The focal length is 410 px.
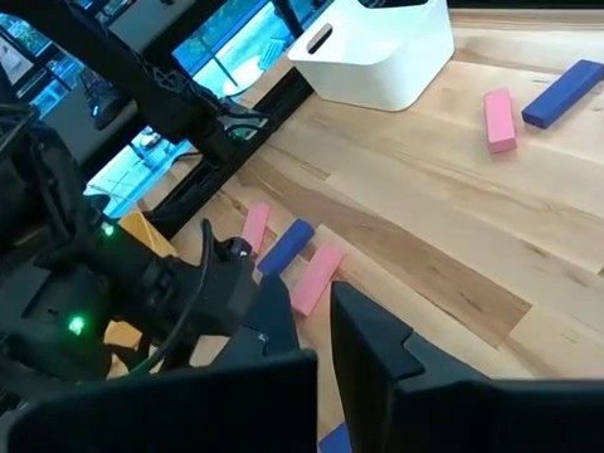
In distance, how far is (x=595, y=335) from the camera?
0.898 ft

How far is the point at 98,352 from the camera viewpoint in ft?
0.777

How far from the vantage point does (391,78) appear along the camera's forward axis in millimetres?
475

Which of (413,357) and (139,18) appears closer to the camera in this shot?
(413,357)

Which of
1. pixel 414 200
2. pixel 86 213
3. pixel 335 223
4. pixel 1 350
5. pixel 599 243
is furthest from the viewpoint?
pixel 335 223

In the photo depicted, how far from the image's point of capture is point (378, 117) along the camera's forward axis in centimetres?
53.0

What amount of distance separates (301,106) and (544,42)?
0.333 meters

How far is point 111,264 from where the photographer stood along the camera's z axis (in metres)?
0.277

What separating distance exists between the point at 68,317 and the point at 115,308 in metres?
0.054

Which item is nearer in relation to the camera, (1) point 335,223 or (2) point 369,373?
(2) point 369,373

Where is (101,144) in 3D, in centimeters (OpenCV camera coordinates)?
(-44.7, -18.4, 90.2)

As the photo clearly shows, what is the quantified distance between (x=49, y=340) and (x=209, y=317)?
0.349 feet

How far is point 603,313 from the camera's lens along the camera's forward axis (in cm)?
27.9

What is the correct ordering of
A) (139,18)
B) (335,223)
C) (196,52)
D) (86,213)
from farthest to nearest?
(196,52) > (139,18) > (335,223) > (86,213)

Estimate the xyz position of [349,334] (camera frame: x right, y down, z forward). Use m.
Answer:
(0.010, 0.022, 0.086)

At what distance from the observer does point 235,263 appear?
1.048 ft

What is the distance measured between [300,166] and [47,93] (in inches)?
106.33

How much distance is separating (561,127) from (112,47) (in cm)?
47.9

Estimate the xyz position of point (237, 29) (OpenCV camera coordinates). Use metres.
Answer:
(-0.473, -1.439, 2.972)

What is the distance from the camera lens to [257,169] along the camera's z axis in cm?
61.1

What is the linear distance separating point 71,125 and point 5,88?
2.972ft

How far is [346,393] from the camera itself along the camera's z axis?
89 mm

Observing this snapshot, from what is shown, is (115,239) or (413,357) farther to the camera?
(115,239)
